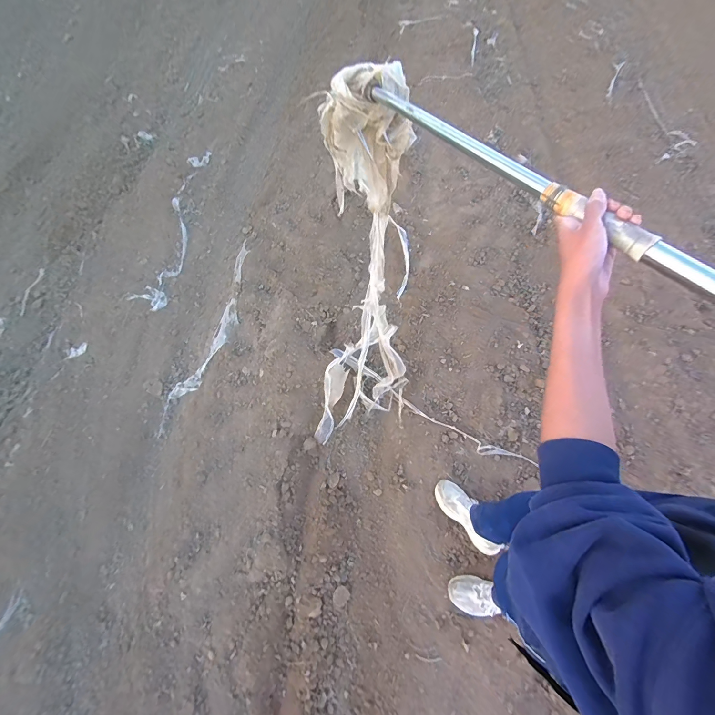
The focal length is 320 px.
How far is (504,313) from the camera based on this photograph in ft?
4.76

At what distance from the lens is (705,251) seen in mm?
1440

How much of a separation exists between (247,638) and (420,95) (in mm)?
2946

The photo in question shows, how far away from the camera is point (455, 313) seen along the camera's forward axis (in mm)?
1472

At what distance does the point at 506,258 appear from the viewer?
1.59 metres

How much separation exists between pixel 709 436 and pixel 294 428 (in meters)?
1.49

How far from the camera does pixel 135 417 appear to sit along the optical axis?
146.4cm

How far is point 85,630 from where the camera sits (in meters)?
1.15

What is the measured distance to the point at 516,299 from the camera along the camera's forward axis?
4.856ft

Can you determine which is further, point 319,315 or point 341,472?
point 319,315

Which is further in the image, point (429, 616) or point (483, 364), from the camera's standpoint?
point (483, 364)

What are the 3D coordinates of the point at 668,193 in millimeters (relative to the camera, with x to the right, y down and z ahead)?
(1478, -782, 1546)

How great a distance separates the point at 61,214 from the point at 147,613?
2294 millimetres

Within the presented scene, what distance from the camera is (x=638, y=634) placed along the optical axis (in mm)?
189

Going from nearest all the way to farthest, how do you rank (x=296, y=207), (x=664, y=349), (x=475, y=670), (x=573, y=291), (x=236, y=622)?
(x=573, y=291) < (x=475, y=670) < (x=236, y=622) < (x=664, y=349) < (x=296, y=207)

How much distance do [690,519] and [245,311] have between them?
5.220 ft

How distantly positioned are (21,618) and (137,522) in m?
0.44

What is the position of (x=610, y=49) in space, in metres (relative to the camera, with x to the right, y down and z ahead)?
(1.448, -1.762, 1.861)

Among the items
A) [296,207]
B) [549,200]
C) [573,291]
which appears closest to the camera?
[573,291]

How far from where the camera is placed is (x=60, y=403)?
1473mm

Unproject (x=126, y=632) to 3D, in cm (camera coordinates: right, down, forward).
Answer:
(-79.7, 94.7, 111.9)

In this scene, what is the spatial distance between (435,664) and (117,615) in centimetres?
109.9

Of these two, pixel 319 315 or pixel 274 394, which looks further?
pixel 319 315
